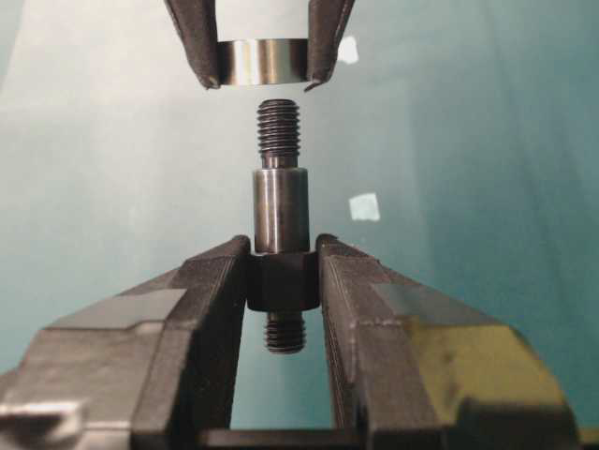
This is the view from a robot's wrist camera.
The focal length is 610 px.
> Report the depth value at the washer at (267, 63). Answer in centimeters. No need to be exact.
13 cm.
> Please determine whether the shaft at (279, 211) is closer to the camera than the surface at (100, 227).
Yes.
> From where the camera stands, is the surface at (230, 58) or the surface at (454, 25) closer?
The surface at (230, 58).
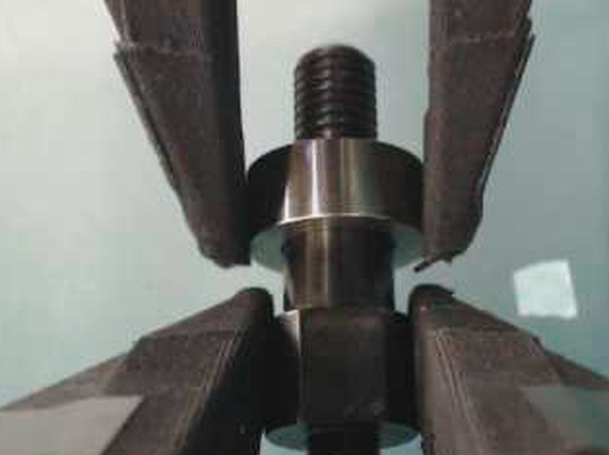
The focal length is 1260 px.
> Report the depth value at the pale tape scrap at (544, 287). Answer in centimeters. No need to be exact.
26 cm.
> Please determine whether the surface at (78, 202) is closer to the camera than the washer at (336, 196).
No.
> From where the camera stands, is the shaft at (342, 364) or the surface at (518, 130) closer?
The shaft at (342, 364).
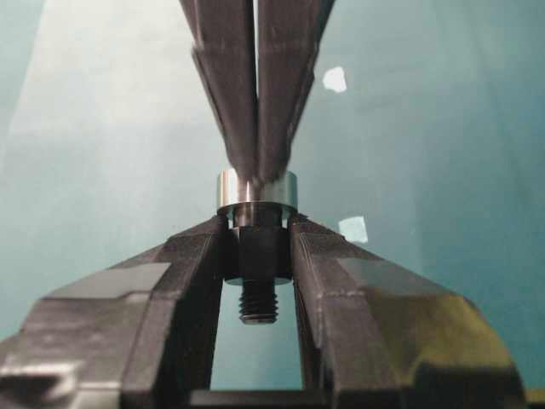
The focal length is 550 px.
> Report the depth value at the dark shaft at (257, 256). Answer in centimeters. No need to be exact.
15 cm.
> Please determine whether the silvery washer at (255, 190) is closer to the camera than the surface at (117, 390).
No.
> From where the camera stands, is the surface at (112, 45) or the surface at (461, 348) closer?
The surface at (461, 348).
